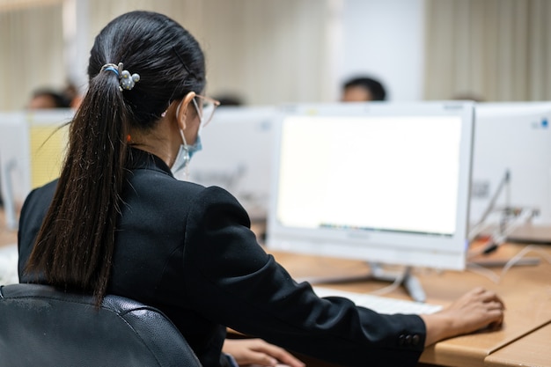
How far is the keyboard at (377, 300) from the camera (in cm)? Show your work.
Edge pixels: (313, 291), (440, 310)
Actual span ≈ 27.6 cm
Apparent span = √((440 - 313)² + (310 - 291)²) = 128 px
Focal length ≈ 650 px
Distance = focal length × actual span / apparent span = 650 × 27.6 / 128 = 140.2 cm
